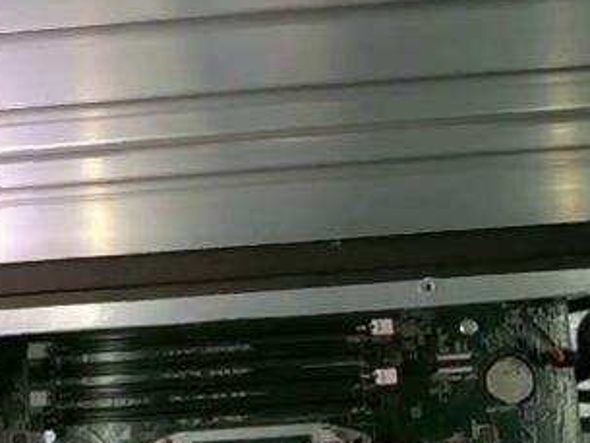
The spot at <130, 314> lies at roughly 19.4 centimetres from the camera.
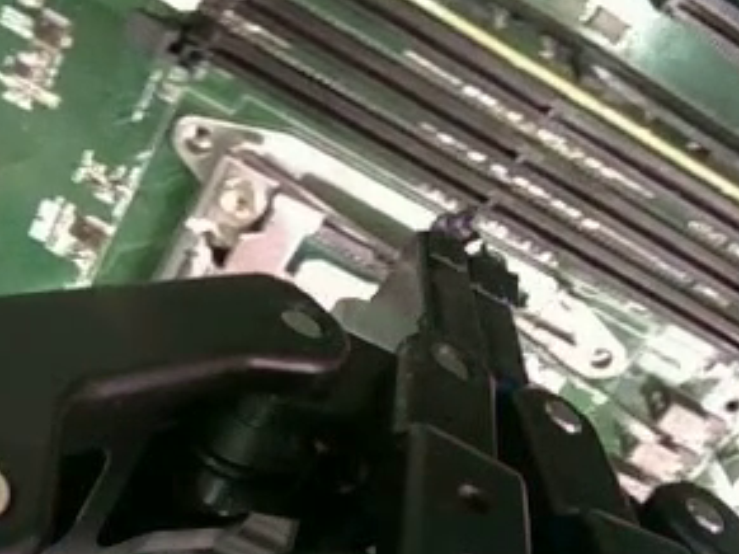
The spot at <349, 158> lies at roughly 19.5 centimetres from the camera.
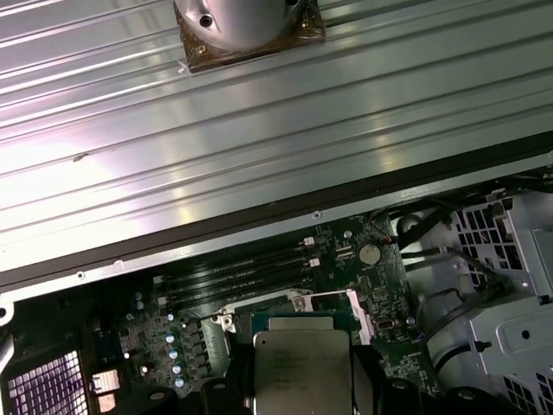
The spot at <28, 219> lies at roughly 38.4 centimetres from the camera.
